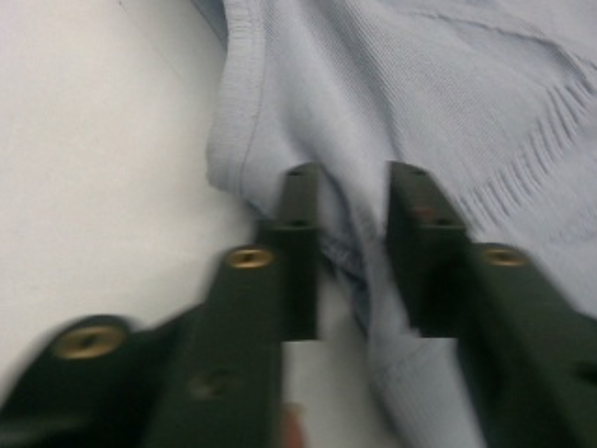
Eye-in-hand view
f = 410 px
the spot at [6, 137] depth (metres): 0.158
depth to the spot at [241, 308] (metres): 0.065
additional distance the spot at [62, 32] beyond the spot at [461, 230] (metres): 0.120
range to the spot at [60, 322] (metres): 0.121
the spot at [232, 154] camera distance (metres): 0.139
